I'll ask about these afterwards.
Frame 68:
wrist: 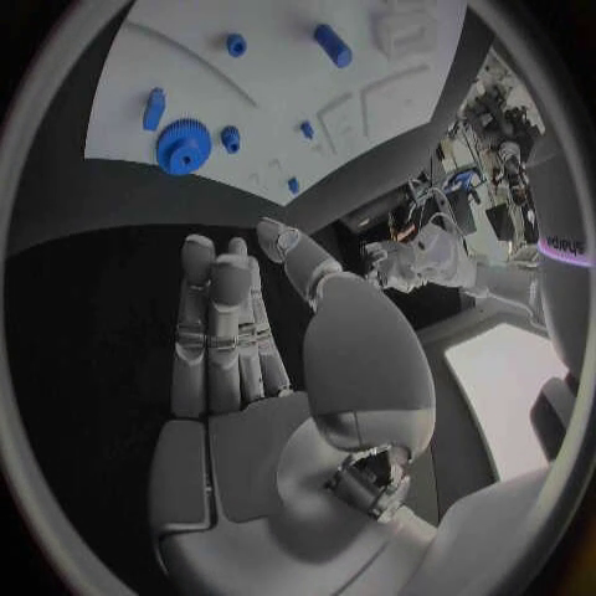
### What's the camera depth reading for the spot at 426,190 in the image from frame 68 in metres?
Its depth is about 0.955 m.

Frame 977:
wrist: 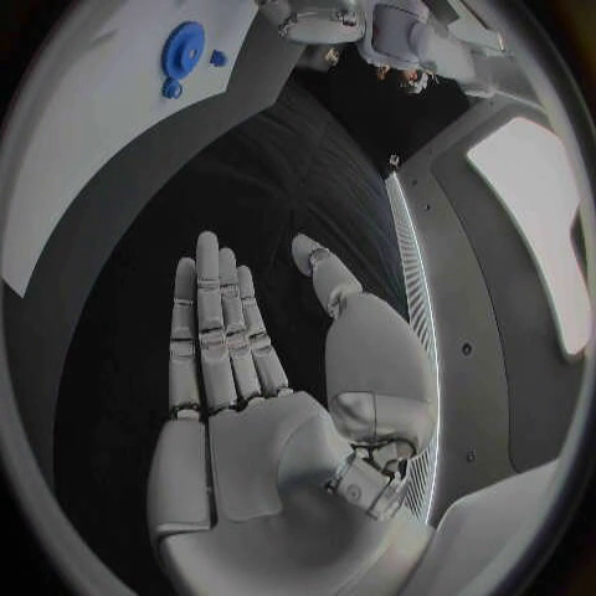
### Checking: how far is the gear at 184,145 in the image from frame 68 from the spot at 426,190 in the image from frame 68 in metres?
roughly 1.521 m

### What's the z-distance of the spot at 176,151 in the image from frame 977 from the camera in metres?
The camera is 0.214 m from the spot at 176,151 in the image from frame 977.

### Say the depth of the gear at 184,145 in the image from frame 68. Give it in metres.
The depth is 0.115 m.

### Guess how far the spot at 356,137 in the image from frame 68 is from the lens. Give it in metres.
Depth: 0.229 m.

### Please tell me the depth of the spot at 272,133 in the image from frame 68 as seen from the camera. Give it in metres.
Roughly 0.179 m.

